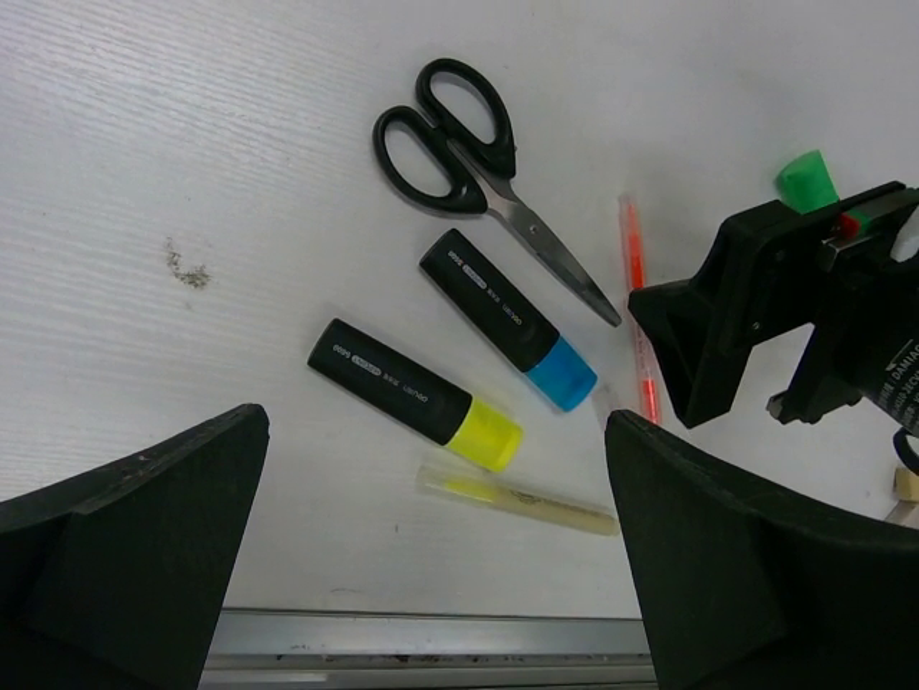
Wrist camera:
Prompt: Along the approach axis, how far is the pale yellow pen @ (486, 492) ahead of the jaws? Use a full sentence.
Response: The pale yellow pen @ (486, 492) lies ahead of the gripper tips, along the gripper axis, by 41 mm.

Prompt: In which lateral direction, left or right, does the blue-tipped highlighter @ (506, 316) sit relative to the gripper? Use a full sentence.
Response: From the hand's current position, the blue-tipped highlighter @ (506, 316) is to the right.

Prompt: What advance is still needed to bring the fingertips level with the blue-tipped highlighter @ (506, 316)? Use a full sentence.
Response: Counting only the direction the gripper points, the blue-tipped highlighter @ (506, 316) is ahead of the jaw tips by 97 mm.

